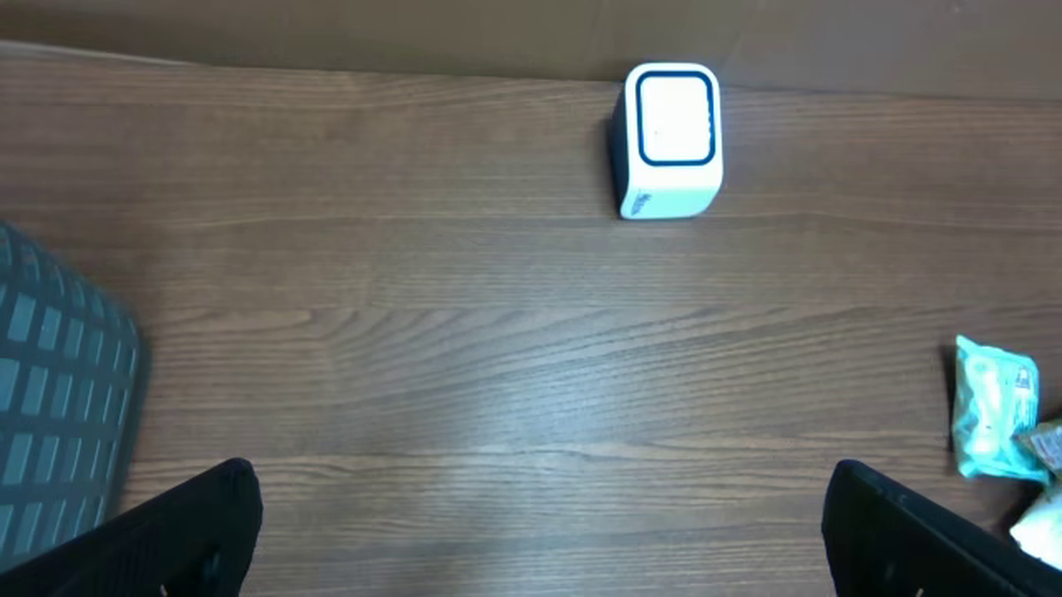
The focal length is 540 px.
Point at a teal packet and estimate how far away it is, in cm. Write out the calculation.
Location: (998, 375)
Endpoints: (1001, 350), (1001, 476)
Size in pixels = 476 - 350 = 126 px
Actual size ≈ 11.6 cm
Distance from the camera = focal length * actual size / size in pixels = 540 * 11.6 / 126 = 49.7 cm
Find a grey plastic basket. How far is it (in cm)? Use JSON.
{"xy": [72, 342], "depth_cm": 32.8}
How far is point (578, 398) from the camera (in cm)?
47.3
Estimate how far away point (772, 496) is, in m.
0.468
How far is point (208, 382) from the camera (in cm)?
44.1
